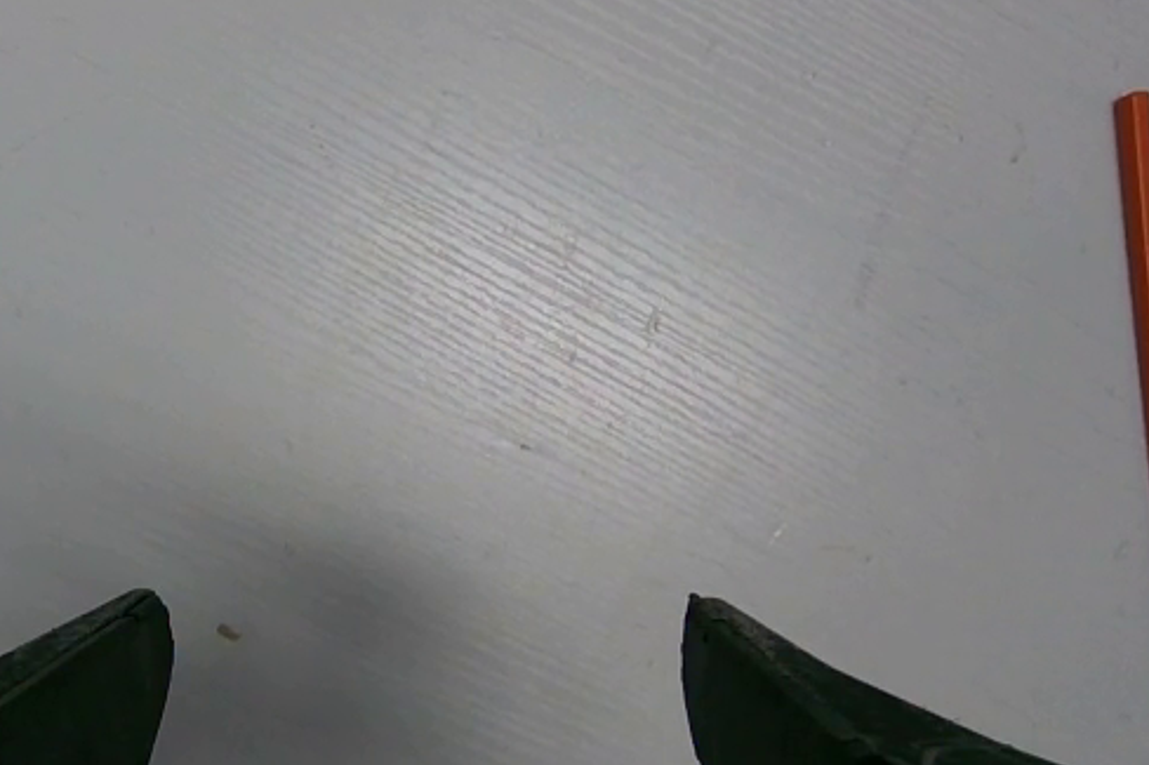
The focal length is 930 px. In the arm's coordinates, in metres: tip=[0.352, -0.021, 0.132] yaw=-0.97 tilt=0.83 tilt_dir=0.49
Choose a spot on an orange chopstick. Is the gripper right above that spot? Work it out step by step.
Orange chopstick: at (1136, 111)
Where the gripper would land: (390, 544)
Error right in the picture ≈ 0.216 m
Error up in the picture ≈ 0.127 m
Picture right, in the arm's axes = (cos(yaw), sin(yaw)) = (cos(-0.97), sin(-0.97)) = (0.565, -0.825)
Picture up, in the arm's axes = (-sin(yaw), cos(yaw)) = (0.825, 0.565)
Move = error right × picture right + error up × picture up = 0.216 × (0.565, -0.825) + 0.127 × (0.825, 0.565) = (0.227, -0.106) m
Goal = tip + move = (0.352, -0.021) + (0.227, -0.106) = (0.579, -0.127) m
Distance to move = √(0.227² + (-0.106)²) = 0.251 m
Lined up (within 0.02 m)? 0.251 ≥ 0.02, so no
